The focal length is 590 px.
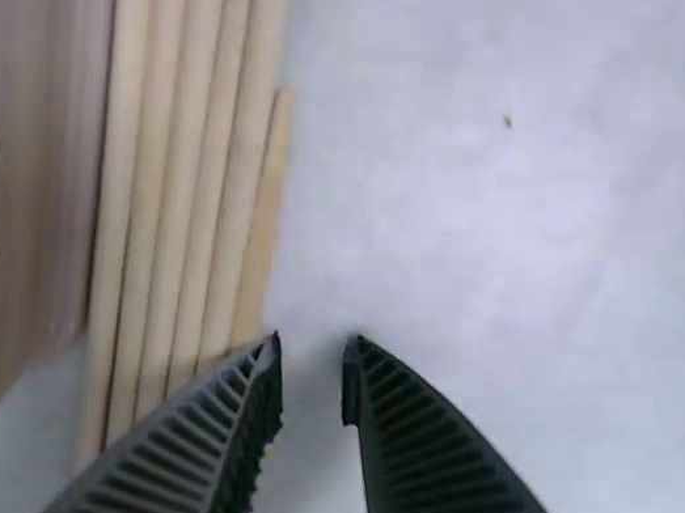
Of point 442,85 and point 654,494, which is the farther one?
point 654,494

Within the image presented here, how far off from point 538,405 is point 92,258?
0.098 meters

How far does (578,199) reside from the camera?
0.112 meters

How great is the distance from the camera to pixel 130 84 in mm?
96

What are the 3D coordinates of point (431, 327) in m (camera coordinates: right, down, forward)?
(0.018, 0.015, 0.124)

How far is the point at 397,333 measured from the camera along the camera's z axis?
12.4 cm

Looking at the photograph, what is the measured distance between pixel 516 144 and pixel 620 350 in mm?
51

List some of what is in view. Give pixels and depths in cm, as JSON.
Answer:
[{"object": "table", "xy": [512, 132], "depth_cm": 10.6}]

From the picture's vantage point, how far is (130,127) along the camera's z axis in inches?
3.93

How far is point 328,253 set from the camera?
11.7 cm

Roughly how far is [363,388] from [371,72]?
2.20 inches

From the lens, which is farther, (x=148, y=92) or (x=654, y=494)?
(x=654, y=494)

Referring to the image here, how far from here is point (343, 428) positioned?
136 mm

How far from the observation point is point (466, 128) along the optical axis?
4.15 inches

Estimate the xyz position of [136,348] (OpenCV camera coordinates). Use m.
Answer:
(-0.042, 0.019, 0.121)

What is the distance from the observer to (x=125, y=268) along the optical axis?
0.114m

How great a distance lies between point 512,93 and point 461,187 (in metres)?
0.018

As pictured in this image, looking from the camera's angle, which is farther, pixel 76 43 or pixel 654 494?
pixel 654 494
